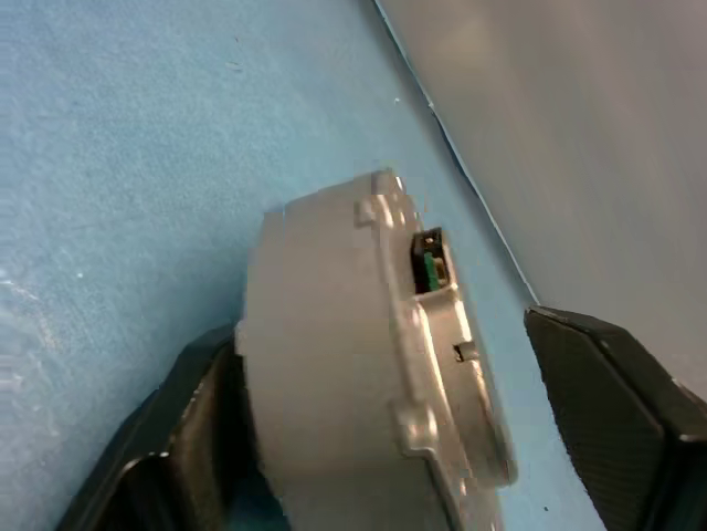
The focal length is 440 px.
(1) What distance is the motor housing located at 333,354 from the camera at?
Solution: Somewhere near 7.1 cm.
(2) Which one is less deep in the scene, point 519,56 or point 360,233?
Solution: Point 360,233, I think.
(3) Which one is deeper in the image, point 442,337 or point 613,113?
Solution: Point 613,113 is deeper.
